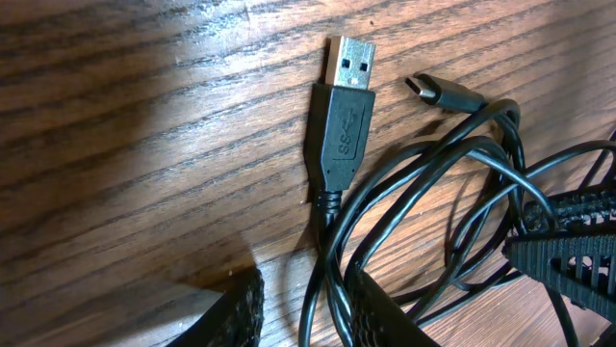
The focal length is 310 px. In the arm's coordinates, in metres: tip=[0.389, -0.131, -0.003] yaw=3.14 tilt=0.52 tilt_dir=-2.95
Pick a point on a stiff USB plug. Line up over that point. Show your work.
Stiff USB plug: at (346, 107)
Where the gripper would land: (292, 268)
Error right in the image ≈ 0.013 m
Error up in the image ≈ 0.052 m
Image right, in the arm's axes = (cos(yaw), sin(yaw)) = (cos(3.14), sin(3.14)) = (-1.000, 0.002)
Image up, in the arm's axes = (-sin(yaw), cos(yaw)) = (-0.002, -1.000)
Move = error right × image right + error up × image up = 0.013 × (-1.000, 0.002) + 0.052 × (-0.002, -1.000) = (-0.013, -0.052) m
Target = tip + move = (0.389, -0.131) + (-0.013, -0.052) = (0.376, -0.183) m
Distance to move = √((-0.013)² + (-0.052)²) = 0.054 m
Already lined up (within 0.02 m)? 0.054 ≥ 0.02, so no
